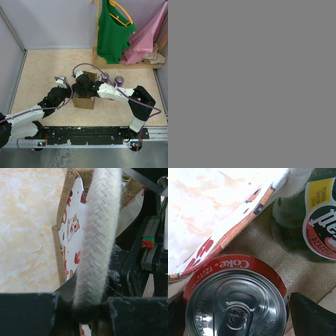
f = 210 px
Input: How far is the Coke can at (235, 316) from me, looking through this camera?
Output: 113 mm
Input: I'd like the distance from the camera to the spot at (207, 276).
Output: 113 mm
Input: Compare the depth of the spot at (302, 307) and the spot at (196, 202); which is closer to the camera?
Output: the spot at (302, 307)
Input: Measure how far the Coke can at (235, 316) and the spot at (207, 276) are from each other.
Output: 27 mm
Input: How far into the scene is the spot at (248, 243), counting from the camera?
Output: 222 mm
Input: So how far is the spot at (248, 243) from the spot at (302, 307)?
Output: 115 mm
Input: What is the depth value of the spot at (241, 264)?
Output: 117 mm
